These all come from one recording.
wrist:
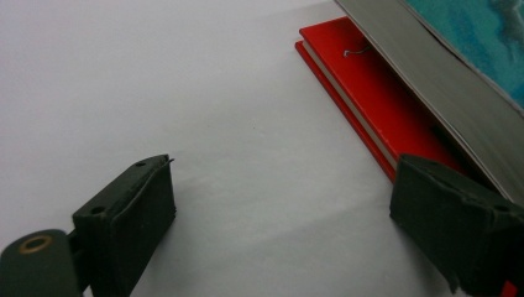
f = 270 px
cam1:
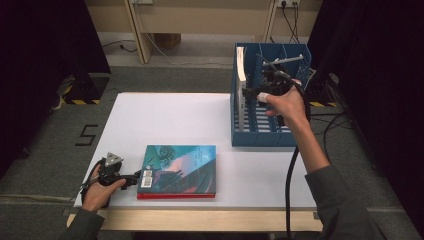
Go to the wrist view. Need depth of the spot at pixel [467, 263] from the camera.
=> 6.1 centimeters
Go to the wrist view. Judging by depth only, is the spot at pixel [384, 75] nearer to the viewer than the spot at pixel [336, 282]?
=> No
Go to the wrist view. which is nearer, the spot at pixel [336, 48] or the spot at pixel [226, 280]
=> The spot at pixel [226, 280]
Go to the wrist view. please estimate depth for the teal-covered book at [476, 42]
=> 7.6 centimeters
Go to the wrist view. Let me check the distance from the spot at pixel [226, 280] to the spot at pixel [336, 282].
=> 3.6 centimeters
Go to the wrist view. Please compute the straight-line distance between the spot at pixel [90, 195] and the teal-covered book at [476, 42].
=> 13.7 centimeters
